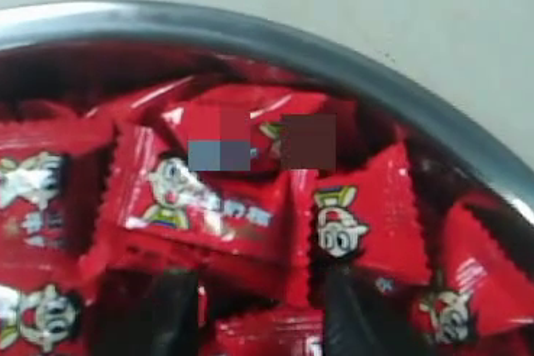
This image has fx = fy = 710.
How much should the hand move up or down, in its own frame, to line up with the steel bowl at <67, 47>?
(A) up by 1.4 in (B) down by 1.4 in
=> (A) up by 1.4 in
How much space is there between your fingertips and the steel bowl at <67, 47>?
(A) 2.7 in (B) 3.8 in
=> (A) 2.7 in
